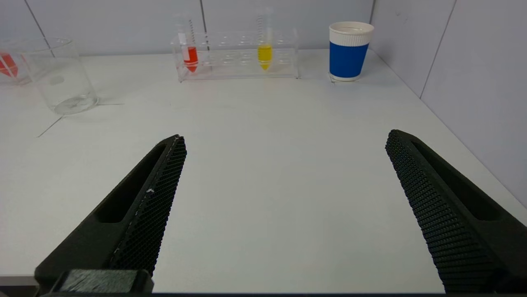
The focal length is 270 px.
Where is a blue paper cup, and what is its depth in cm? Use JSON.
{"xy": [350, 33], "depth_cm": 44.3}
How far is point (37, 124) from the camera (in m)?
0.42
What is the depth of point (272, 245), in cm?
24.0
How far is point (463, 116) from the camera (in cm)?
34.6
